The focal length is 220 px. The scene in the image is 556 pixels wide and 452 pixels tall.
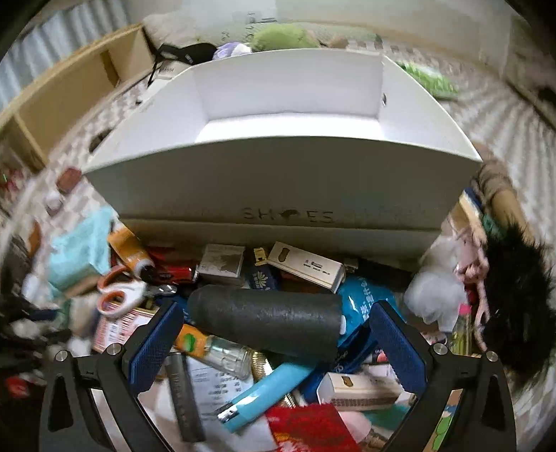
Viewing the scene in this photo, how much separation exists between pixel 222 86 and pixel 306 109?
14.5cm

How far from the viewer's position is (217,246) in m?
0.193

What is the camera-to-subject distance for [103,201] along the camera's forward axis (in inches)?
11.18

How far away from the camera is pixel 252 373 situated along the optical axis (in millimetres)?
131

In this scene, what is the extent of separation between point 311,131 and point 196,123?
19.2cm

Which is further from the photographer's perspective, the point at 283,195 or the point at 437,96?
the point at 437,96

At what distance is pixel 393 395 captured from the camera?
9.6 centimetres

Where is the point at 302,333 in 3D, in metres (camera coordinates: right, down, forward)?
(0.014, 0.062, 0.115)

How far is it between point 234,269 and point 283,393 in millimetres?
105

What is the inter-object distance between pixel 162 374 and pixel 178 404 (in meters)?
0.033

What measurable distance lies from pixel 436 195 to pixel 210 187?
145mm

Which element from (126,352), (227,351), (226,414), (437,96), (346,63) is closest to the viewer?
(126,352)

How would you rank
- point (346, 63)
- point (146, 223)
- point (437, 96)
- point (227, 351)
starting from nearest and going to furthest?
point (227, 351) → point (146, 223) → point (346, 63) → point (437, 96)

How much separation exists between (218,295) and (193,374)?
73mm

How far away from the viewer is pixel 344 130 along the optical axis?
0.293 metres

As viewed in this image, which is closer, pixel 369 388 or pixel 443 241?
pixel 369 388

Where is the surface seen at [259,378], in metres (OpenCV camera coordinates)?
(-0.013, 0.107, 0.128)

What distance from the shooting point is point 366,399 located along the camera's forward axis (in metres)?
0.097

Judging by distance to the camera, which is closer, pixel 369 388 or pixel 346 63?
pixel 369 388

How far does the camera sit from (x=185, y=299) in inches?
6.94

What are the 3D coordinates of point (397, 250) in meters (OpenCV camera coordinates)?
(0.099, 0.019, 0.162)

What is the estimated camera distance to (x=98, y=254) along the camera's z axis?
19.5 centimetres

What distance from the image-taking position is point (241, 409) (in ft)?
0.334
